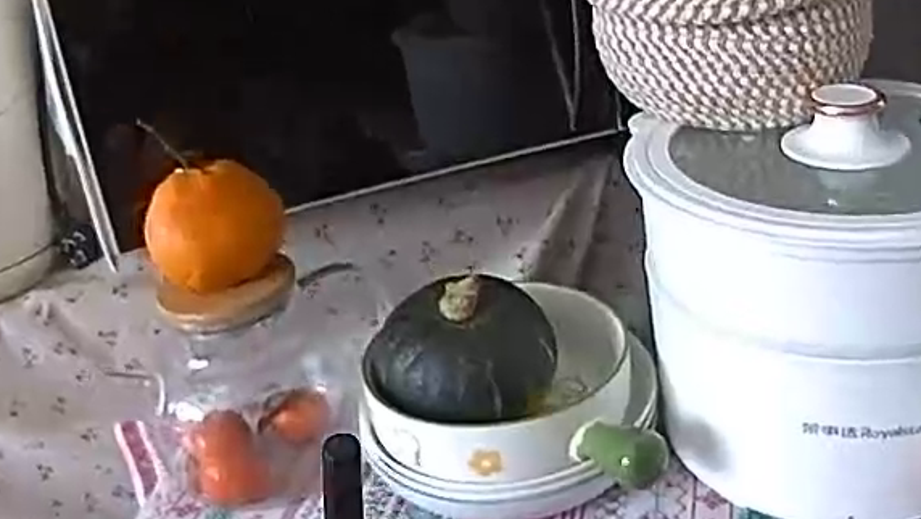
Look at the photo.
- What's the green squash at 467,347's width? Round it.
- About 10cm, judging by the image.
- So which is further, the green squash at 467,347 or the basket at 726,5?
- Farther: the green squash
